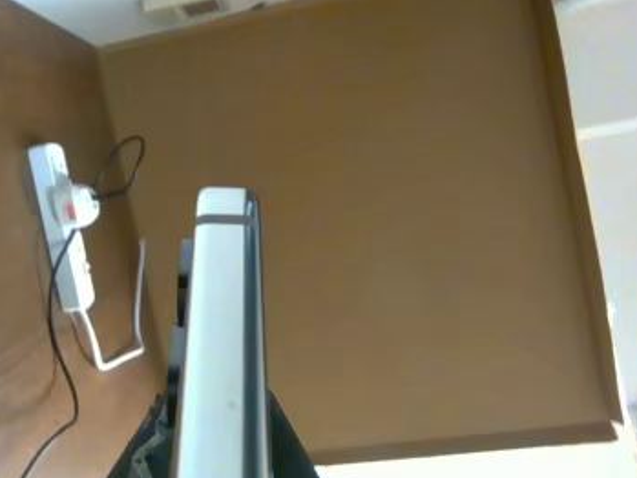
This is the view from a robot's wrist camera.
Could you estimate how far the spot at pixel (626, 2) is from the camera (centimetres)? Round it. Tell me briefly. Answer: Roughly 226 centimeters from the viewpoint.
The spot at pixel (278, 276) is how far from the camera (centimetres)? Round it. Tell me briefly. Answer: 108 centimeters from the camera.
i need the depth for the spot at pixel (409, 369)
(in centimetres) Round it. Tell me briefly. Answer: 110 centimeters.
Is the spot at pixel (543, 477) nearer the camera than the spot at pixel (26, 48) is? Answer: No.
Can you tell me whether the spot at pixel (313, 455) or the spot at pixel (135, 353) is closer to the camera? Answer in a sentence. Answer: Pretty sure it's the spot at pixel (135, 353).
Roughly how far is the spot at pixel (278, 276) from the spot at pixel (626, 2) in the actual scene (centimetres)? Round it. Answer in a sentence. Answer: I get 190 centimeters.
